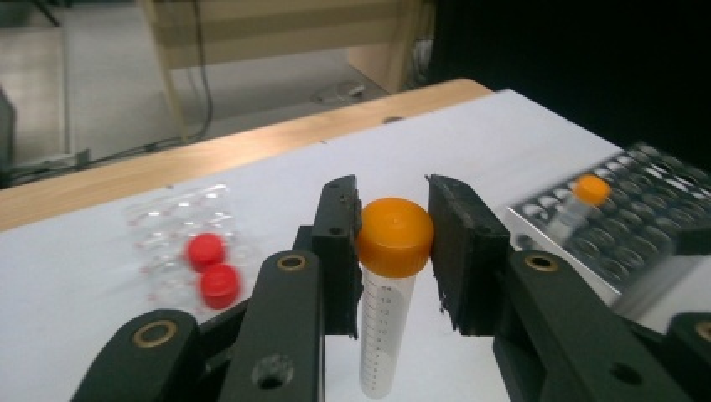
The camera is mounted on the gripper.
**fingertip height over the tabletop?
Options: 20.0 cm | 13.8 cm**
20.0 cm

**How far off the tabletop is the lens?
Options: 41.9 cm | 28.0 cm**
28.0 cm

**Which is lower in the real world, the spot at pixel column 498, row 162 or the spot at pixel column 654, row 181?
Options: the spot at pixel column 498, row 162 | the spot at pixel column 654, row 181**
the spot at pixel column 498, row 162

